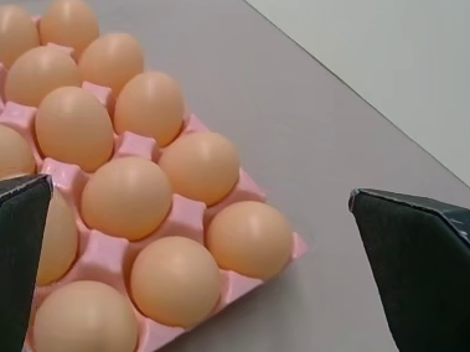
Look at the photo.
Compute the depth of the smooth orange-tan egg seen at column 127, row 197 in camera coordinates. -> around 8.8in
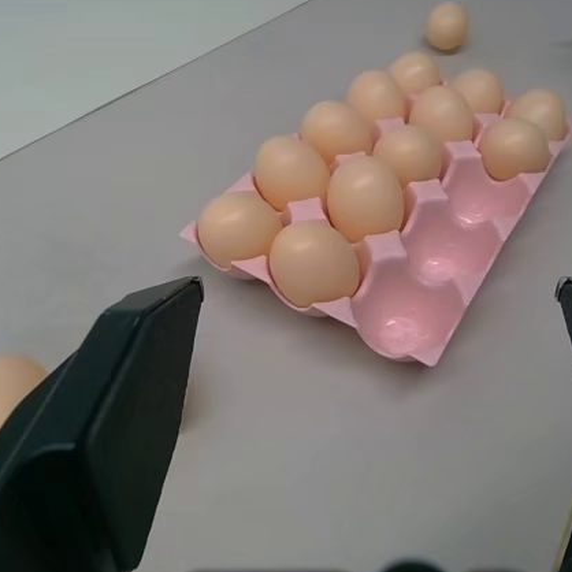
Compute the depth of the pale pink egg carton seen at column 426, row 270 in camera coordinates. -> around 10.8in
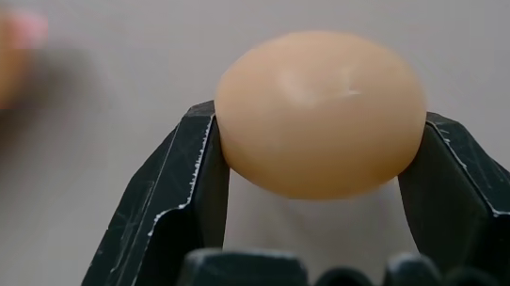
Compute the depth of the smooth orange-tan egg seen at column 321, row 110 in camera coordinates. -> around 2.8in
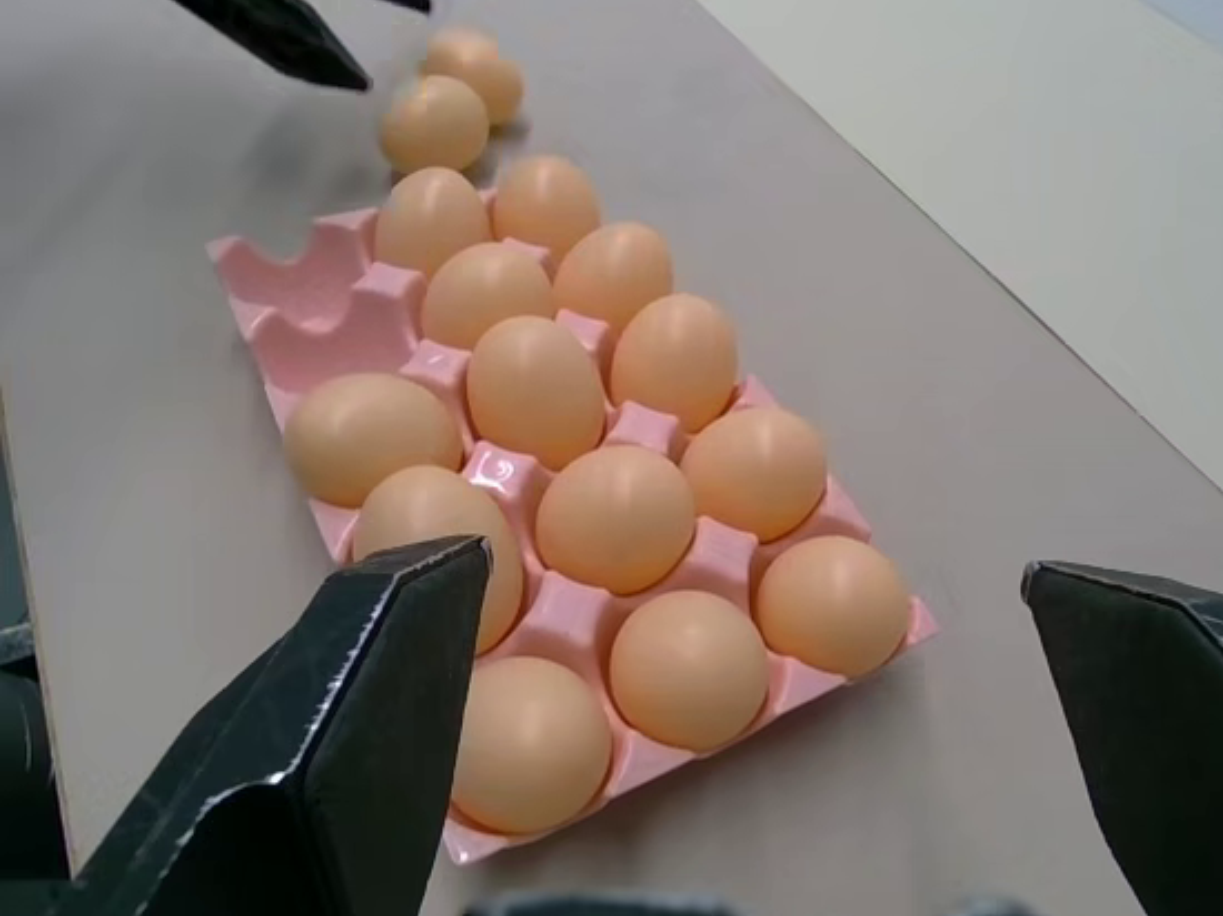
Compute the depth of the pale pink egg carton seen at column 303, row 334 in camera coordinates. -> around 10.9in
